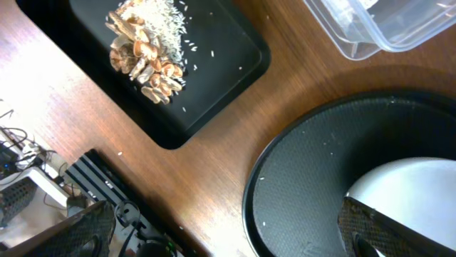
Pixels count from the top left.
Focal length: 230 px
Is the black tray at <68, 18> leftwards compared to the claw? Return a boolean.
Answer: True
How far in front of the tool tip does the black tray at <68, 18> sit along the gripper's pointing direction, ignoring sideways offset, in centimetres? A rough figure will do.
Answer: Roughly 27 cm
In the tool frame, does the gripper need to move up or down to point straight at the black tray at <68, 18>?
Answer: Up
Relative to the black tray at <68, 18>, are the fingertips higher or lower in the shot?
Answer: Lower
